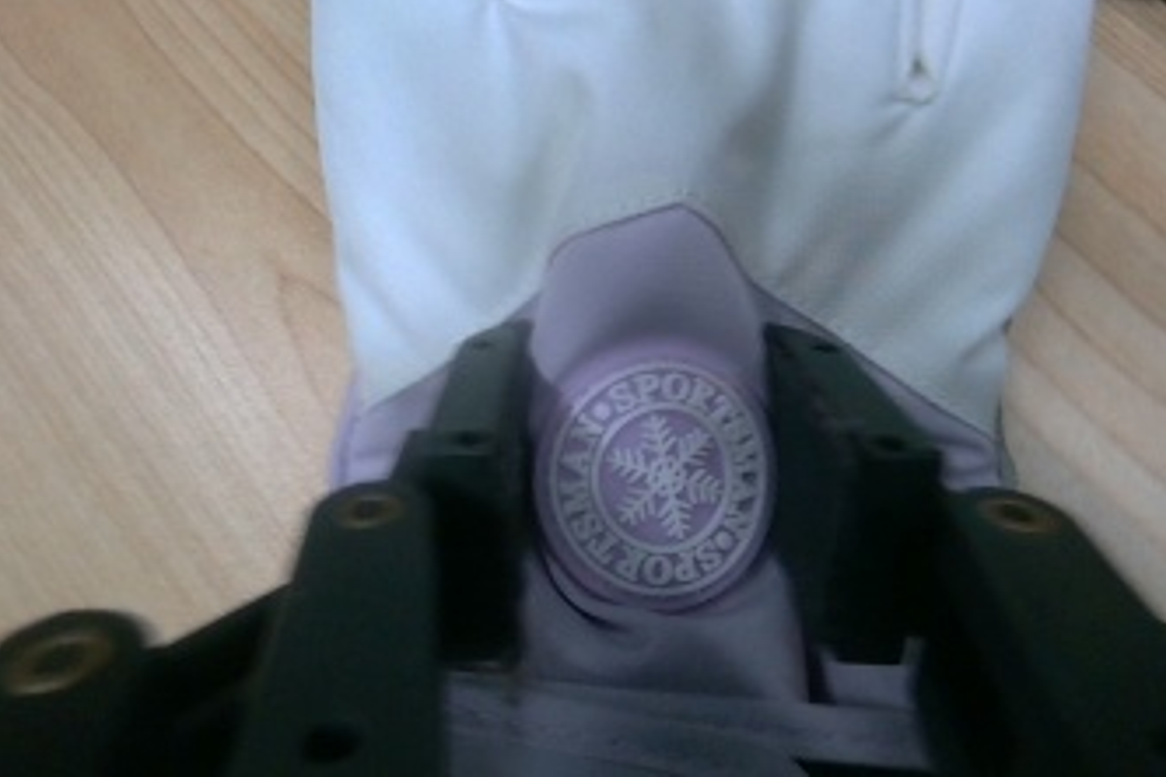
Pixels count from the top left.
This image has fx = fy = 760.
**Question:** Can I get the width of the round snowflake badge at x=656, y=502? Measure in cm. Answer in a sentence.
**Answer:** I'd say 2.6 centimeters.

